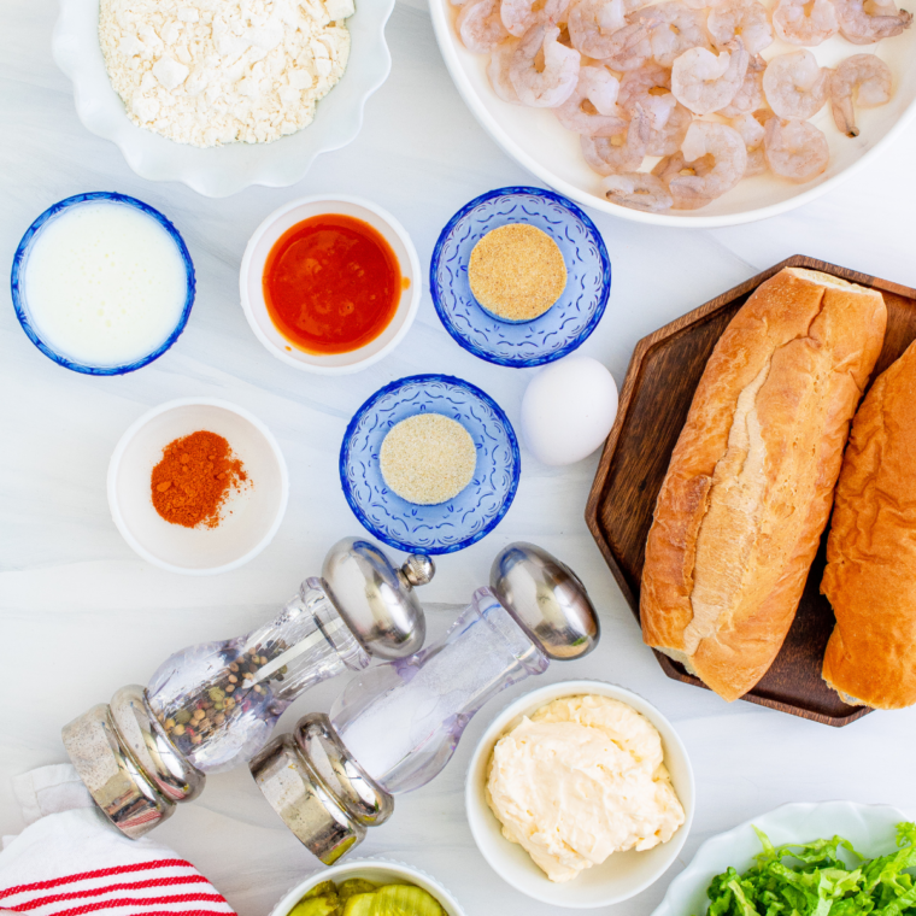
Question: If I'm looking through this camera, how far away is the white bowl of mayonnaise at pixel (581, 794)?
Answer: 55.4cm.

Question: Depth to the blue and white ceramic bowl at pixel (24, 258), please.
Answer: 55.5cm.

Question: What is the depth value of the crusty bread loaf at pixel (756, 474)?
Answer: 52.8cm.

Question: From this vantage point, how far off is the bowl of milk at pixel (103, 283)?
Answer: 56.2cm.

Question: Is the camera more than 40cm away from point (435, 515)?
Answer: Yes.

